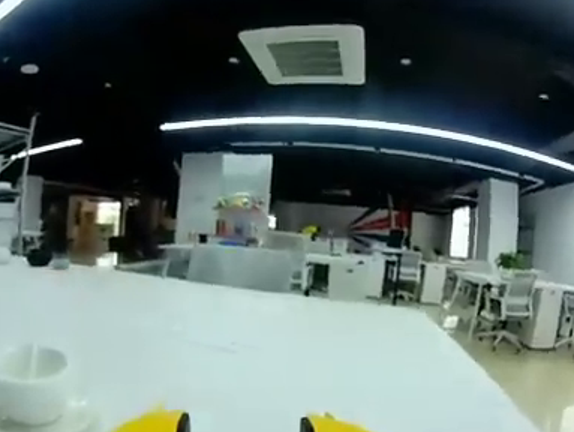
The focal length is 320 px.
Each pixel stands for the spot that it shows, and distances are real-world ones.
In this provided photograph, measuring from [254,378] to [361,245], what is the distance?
514.2 centimetres

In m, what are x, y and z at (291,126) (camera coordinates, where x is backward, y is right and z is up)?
(-4.615, 0.090, 1.335)

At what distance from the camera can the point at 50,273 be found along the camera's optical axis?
0.991m

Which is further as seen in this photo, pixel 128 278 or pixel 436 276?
pixel 436 276

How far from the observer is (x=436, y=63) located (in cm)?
249.7

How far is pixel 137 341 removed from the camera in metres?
0.493

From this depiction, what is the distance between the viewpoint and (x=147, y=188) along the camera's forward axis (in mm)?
5251

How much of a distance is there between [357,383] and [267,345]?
7.93 inches

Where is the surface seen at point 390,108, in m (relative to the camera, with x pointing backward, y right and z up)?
(-3.591, 1.274, 1.332)

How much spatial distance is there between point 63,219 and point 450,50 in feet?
20.205

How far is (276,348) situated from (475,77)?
319.5 centimetres

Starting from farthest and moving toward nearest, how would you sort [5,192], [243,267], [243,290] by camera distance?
[5,192] → [243,267] → [243,290]

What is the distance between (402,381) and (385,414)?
0.119 m

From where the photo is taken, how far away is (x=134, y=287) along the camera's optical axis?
94.8 centimetres

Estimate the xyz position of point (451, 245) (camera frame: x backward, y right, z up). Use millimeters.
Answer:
(-5413, 3129, -430)

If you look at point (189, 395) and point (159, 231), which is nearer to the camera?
point (189, 395)

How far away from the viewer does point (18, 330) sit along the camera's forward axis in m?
0.413

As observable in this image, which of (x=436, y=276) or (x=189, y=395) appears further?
(x=436, y=276)

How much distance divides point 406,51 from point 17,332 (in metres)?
3.084

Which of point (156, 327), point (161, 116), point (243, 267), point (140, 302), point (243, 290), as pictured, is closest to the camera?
point (156, 327)

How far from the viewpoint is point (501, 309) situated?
284.1cm

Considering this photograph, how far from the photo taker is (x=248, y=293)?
104.4 cm

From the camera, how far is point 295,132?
15.872 feet
